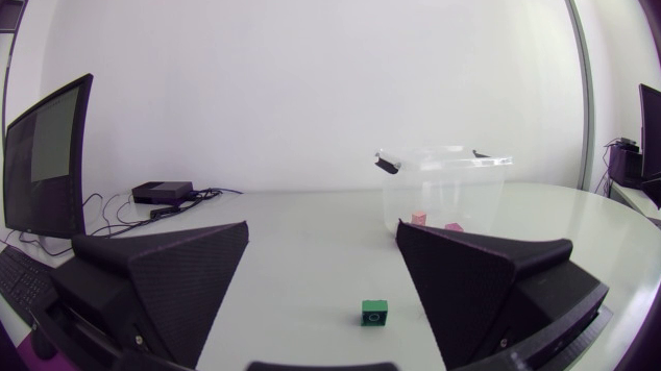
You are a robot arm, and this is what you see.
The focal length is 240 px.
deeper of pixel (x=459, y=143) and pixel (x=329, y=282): pixel (x=459, y=143)
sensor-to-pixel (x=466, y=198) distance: 41 centimeters
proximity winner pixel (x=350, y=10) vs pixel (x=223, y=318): pixel (x=223, y=318)
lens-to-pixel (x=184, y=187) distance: 71 centimeters
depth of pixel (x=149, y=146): 76 centimeters
